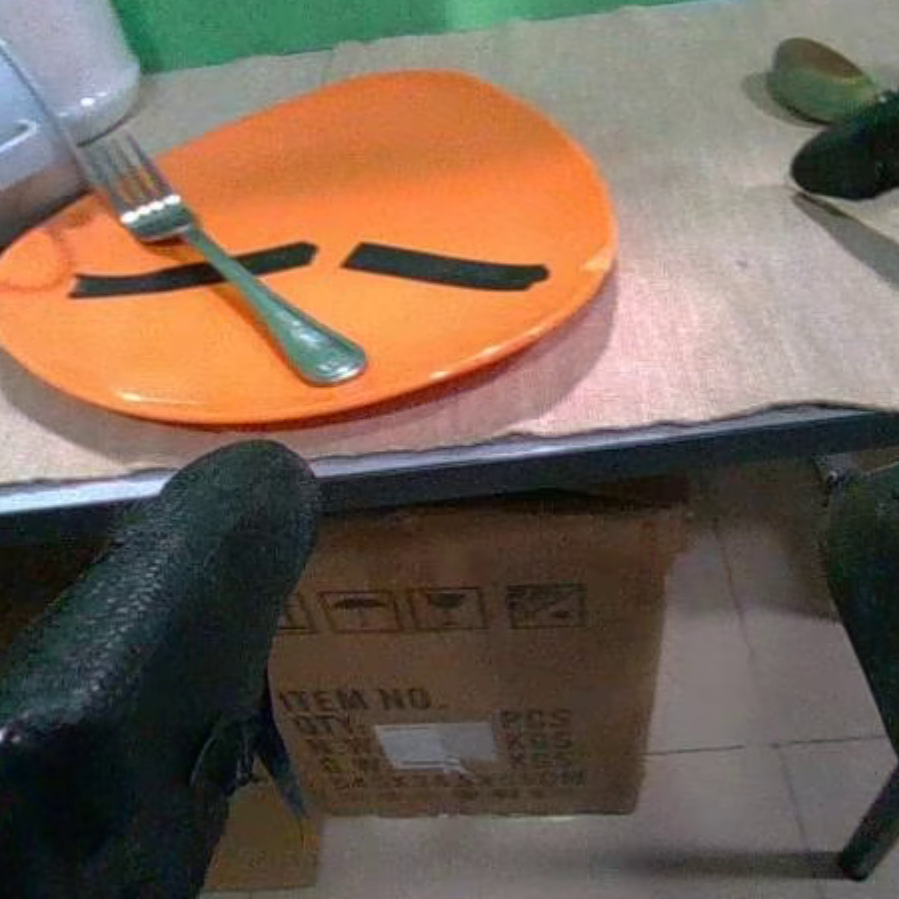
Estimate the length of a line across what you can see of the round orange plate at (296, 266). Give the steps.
Real size ≈ 21.4 cm
Edge pixels: (25, 365), (589, 160)
Size in the image = √((589 - 25)² + (365 - 160)²) = 600 px
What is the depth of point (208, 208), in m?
0.335
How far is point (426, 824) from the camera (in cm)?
75.7
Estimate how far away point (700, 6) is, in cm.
44.7
